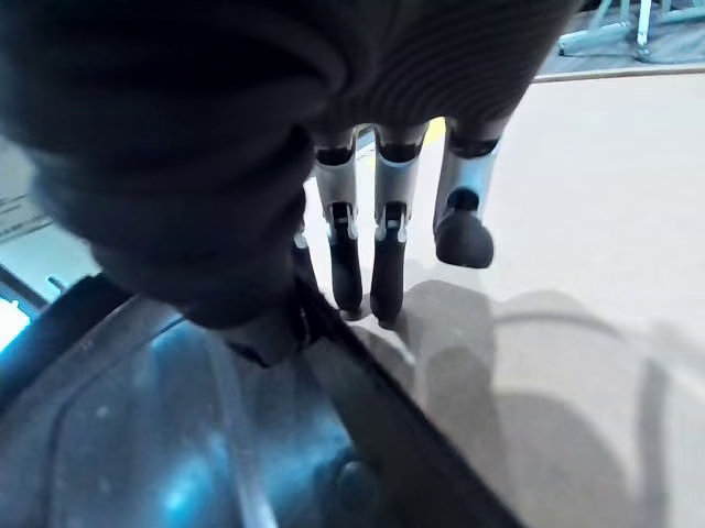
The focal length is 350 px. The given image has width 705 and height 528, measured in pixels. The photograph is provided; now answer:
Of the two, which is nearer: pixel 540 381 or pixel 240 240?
pixel 240 240

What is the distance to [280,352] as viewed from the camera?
105mm

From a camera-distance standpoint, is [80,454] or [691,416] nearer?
[691,416]

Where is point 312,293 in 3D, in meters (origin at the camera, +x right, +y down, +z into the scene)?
(-0.008, 0.004, 0.115)

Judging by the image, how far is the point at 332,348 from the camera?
11.5 centimetres

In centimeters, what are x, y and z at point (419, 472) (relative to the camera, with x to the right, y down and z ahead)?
(1.9, 4.3, 7.8)

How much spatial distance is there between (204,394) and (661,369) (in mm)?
152

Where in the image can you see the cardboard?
(573,276)

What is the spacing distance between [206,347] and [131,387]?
4.3 cm

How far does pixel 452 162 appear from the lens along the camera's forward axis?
10.7cm

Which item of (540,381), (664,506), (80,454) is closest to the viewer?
(664,506)

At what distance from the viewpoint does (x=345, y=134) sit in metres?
0.103

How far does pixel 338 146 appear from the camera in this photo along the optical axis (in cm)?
11.2

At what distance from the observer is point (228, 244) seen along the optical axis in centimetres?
6.3

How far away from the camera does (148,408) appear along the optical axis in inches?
5.74

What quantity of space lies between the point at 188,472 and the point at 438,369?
96mm

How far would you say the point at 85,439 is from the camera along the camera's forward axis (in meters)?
0.148

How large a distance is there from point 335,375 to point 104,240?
0.074 metres
